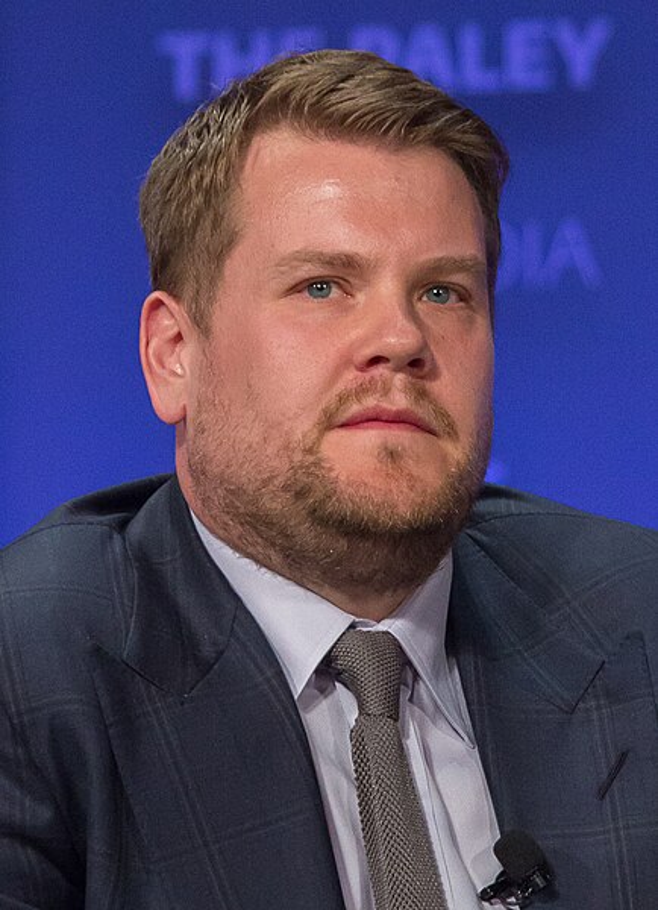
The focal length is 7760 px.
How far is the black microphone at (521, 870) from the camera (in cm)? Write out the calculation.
Opposite edges: (516, 831), (516, 909)
Actual size across the view ≈ 3.6 cm
Size in the image = 909 - 831 = 78 px
Distance from the camera = focal length * actual size / size in the image = 7760 * 3.6 / 78 = 358.2 cm
